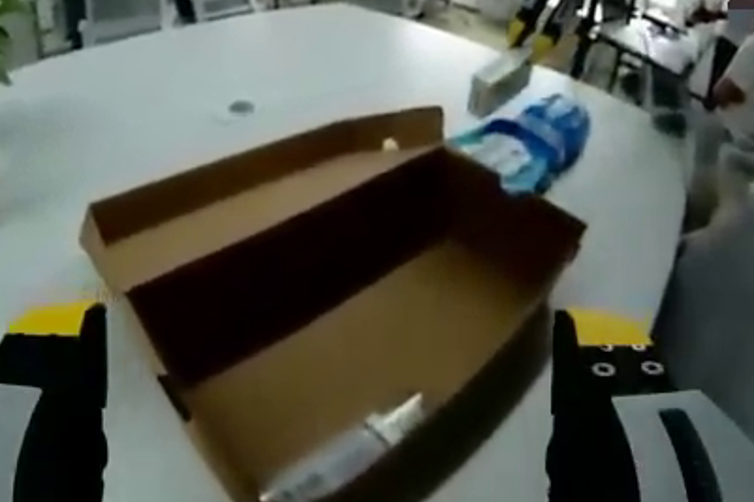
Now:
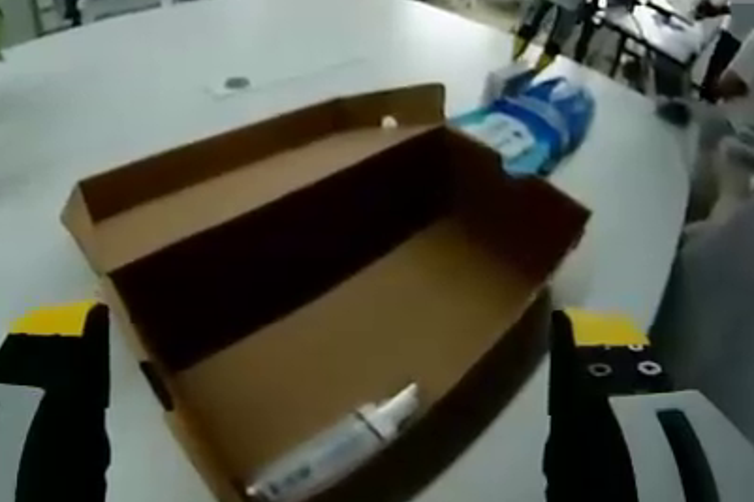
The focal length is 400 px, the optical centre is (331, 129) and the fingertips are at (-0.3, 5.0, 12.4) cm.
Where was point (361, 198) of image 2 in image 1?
[366, 218]
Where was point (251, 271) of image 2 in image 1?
[262, 289]
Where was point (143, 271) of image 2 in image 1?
[158, 291]
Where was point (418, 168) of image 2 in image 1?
[419, 188]
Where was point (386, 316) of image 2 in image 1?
[391, 330]
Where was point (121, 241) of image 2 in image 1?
[134, 262]
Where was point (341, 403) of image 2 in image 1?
[350, 413]
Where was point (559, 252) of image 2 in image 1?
[556, 266]
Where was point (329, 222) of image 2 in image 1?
[336, 241]
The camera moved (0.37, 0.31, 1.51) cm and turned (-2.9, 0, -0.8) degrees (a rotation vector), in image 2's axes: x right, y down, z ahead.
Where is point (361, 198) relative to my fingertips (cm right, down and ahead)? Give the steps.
In image 1: (366, 218)
Lens distortion: small
Without the rotation = (366, 218) rotated by (2.9, 0, 0.8) degrees = (365, 197)
Shift in x = 365 - 361 = 4 px, too small to triangulate
Depth by eye ≈ 30.7 cm
Right of the camera = (x - centre x) × depth / focal length = (361 - 331) × 30.7 / 400 = 2.3 cm
Down from the camera = (y - centre y) × depth / focal length = (198 - 129) × 30.7 / 400 = 5.3 cm
Offset = (right, down, depth) - fingertips = (2.3, 5.3, 30.7) - (-0.3, 5.0, 12.4) = (2.6, 0.3, 18.3) cm
Between the fingers? no
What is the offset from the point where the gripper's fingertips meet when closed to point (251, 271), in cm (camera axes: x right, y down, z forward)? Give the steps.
In image 1: (262, 289)
Lens distortion: small
Without the rotation = (262, 289) rotated by (2.9, 0, 0.8) degrees = (261, 265)
Shift in x = 261 - 251 = 10 px
Pixels from centre = 261 - 331 = -70 px
Depth = (focal length × move right - pixels from centre × move ahead) / shift = (400 × 0.37 - (-70) × 1.51) / 10 = (148 - (-105.7)) / 10 = 253.7 / 10 = 25.4 cm
Right of the camera ≈ -5.4 cm
Down from the camera ≈ 9.6 cm
Offset = (right, down, depth) - fingertips = (-5.4, 9.6, 25.4) - (-0.3, 5.0, 12.4) = (-5.1, 4.6, 13.0) cm
Between the fingers? no
